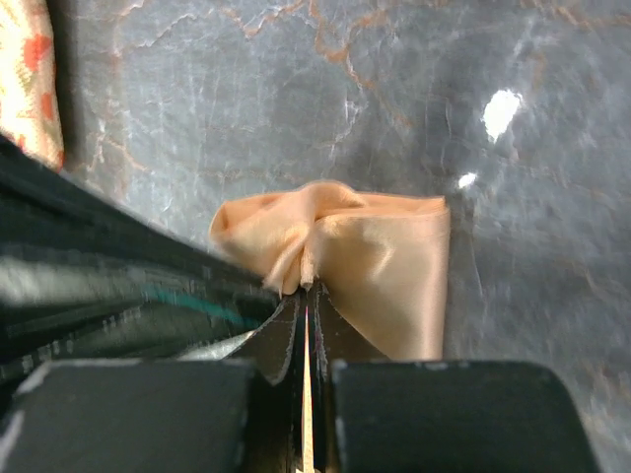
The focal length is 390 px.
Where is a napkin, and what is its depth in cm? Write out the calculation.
Location: (385, 256)
Edges: (220, 249), (447, 283)
Apparent span = √((447 - 220)² + (283 - 249)²) = 230 px
True span ≈ 7.4 cm
Distance = focal length · true span / apparent span = 390 · 7.4 / 230 = 12.5 cm
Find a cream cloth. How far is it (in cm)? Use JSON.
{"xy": [30, 80], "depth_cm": 28.3}
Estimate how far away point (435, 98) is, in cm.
11.6
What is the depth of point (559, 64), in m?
0.093
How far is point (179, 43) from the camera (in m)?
0.198
